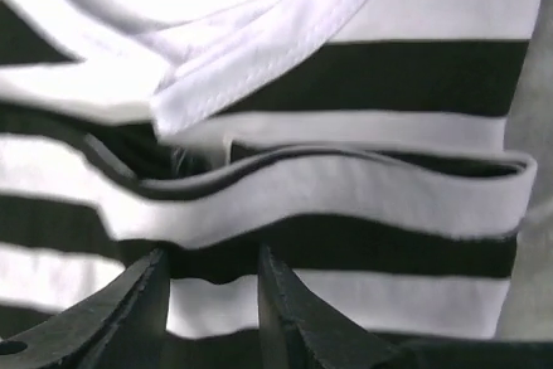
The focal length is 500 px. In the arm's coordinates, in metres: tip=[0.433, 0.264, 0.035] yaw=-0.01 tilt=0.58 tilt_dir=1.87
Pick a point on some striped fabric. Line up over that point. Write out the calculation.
Striped fabric: at (33, 150)
Going straight down, the gripper lands at: (212, 256)
Gap right in the image ≈ -0.056 m
Gap up in the image ≈ 0.030 m
Image right, in the arm's axes = (cos(yaw), sin(yaw)) = (cos(-0.01), sin(-0.01)) = (1.000, -0.010)
Image up, in the arm's axes = (-sin(yaw), cos(yaw)) = (0.010, 1.000)
Move = gap right × image right + gap up × image up = -0.056 × (1.000, -0.010) + 0.030 × (0.010, 1.000) = (-0.056, 0.031) m
New position = tip + move = (0.433, 0.264) + (-0.056, 0.031) = (0.377, 0.295) m
Length of the move = √((-0.056)² + 0.031²) = 0.064 m
Lined up before moving (within 0.02 m)? 0.064 ≥ 0.02, so no
